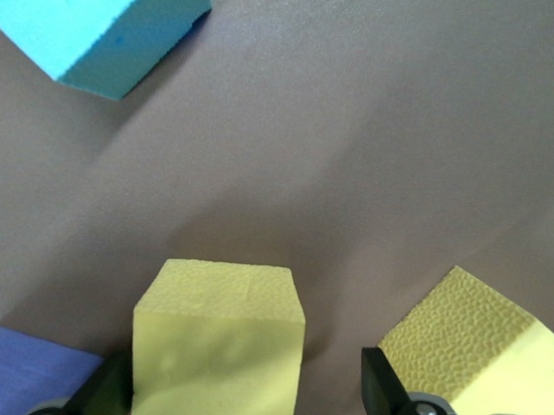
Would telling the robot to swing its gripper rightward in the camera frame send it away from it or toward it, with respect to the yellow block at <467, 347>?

Toward it

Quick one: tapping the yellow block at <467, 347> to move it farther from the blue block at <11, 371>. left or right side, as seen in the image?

Left

